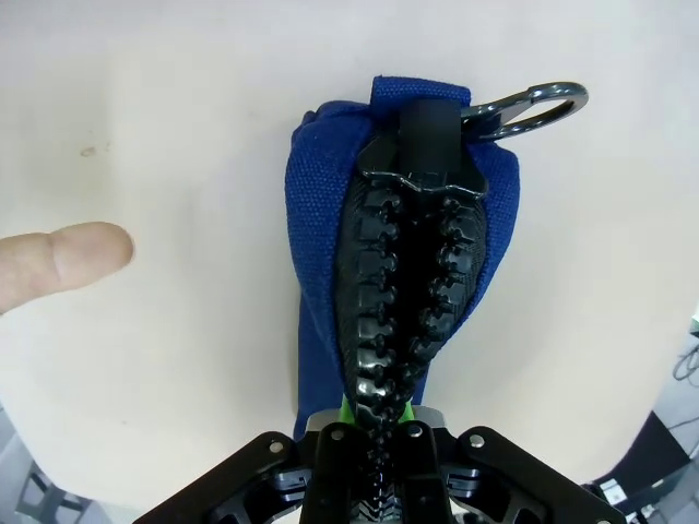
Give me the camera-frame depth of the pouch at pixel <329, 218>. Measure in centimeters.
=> Roughly 9.6 cm
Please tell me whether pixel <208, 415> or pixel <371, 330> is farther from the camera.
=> Pixel <208, 415>
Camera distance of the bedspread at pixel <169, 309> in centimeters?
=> I can't tell, because I don't see any bedspread.
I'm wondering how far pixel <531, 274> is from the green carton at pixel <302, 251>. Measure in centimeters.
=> I can't spot any green carton.
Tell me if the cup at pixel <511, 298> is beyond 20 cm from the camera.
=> I can't spot any cup.
